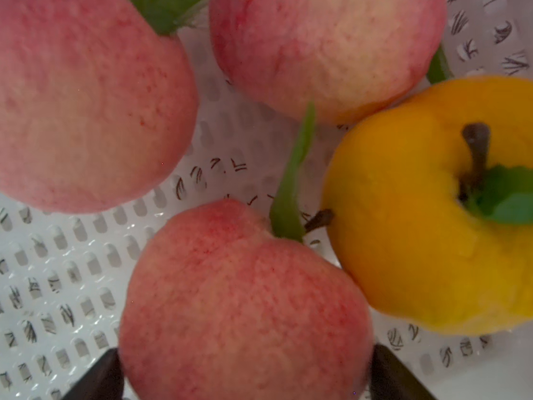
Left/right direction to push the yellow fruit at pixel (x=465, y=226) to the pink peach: left.
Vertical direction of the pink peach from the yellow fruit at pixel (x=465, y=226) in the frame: down
